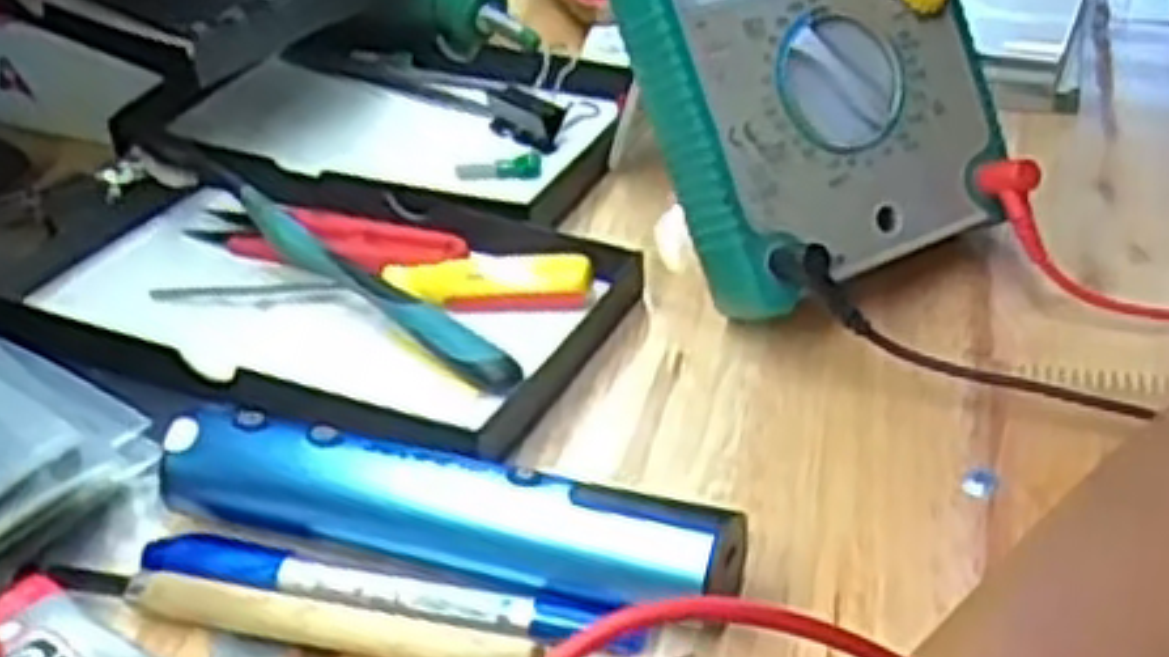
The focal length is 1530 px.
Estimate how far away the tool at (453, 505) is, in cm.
39.0
